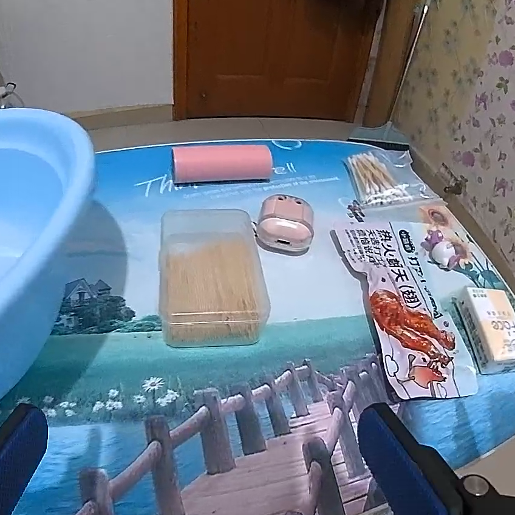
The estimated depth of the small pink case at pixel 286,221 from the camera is 252mm.
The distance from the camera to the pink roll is 302mm.
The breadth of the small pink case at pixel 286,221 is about 39mm.
